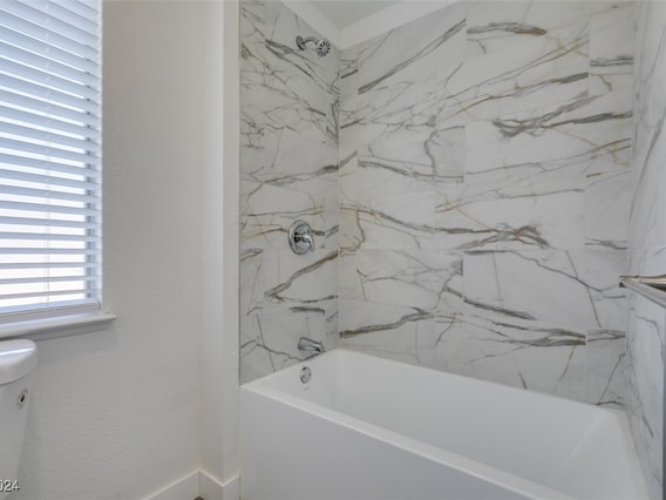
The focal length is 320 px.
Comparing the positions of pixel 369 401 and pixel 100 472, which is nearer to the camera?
pixel 100 472

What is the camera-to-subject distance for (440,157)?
171 cm

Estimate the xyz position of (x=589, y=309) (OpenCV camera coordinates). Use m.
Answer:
(1.10, 0.25, 1.38)

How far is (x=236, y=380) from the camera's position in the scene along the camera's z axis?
144 cm

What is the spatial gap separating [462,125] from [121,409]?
197cm

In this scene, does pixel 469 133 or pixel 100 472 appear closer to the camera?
pixel 100 472

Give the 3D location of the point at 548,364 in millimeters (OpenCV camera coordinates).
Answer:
(974, 517, 1455)

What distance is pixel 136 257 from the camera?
4.05 feet

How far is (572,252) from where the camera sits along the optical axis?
4.59ft

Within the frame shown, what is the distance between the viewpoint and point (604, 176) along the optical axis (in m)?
1.35

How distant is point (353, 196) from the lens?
2.03 meters

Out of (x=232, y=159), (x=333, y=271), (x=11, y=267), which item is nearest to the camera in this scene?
(x=11, y=267)

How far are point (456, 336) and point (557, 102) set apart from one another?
1183 millimetres

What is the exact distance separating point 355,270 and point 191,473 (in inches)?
51.9

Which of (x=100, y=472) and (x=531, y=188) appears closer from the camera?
(x=100, y=472)

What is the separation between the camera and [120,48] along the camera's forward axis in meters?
1.18

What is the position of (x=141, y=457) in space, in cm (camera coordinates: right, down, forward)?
(-76, 82, 125)

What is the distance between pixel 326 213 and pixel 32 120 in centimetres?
136

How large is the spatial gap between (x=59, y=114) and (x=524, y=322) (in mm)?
2031

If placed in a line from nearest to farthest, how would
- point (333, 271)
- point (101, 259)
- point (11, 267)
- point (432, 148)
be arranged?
point (11, 267) < point (101, 259) < point (432, 148) < point (333, 271)

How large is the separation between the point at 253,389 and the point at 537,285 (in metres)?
1.38

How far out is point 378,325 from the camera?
6.37 ft

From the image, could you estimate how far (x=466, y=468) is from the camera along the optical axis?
36.0 inches
